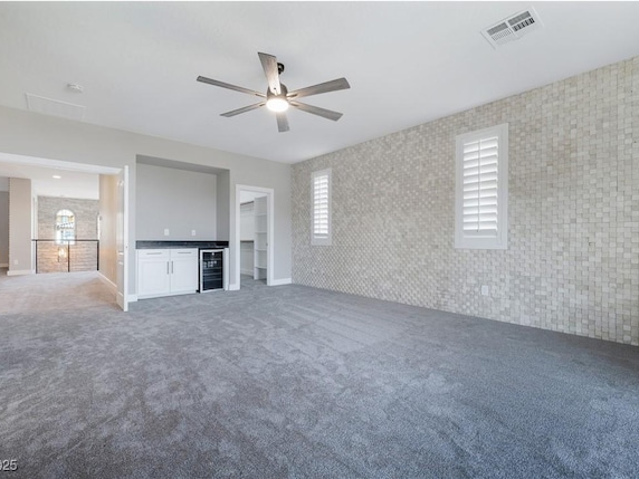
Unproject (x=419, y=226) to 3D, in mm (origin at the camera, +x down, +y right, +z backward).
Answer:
(-203, 1509, -4525)

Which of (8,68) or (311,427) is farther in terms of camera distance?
(8,68)

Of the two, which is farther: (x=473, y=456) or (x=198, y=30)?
(x=198, y=30)

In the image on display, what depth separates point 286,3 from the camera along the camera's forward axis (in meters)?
2.18

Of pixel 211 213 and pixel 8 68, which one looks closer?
pixel 8 68

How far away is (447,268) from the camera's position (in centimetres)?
421

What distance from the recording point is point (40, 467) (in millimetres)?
1253

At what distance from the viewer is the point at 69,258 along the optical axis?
34.7 ft

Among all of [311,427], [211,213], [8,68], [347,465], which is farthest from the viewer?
[211,213]

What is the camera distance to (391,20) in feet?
7.79

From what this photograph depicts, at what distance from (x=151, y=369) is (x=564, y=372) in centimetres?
317

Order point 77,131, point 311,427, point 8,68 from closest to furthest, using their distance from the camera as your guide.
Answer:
point 311,427 → point 8,68 → point 77,131

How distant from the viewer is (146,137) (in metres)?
4.86

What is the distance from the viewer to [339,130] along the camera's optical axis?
4757 mm

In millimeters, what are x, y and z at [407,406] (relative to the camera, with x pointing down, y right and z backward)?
(1001, 520, -1778)

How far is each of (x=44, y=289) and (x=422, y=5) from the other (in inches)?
304

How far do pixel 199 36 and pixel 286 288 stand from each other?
4.51m

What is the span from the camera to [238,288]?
594cm

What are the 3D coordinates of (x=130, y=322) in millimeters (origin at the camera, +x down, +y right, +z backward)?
(1008, -2314, -3536)

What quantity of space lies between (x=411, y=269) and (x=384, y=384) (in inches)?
111

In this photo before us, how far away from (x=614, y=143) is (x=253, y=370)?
13.3ft

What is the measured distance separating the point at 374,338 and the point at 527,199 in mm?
2440

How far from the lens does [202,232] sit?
6.31 meters
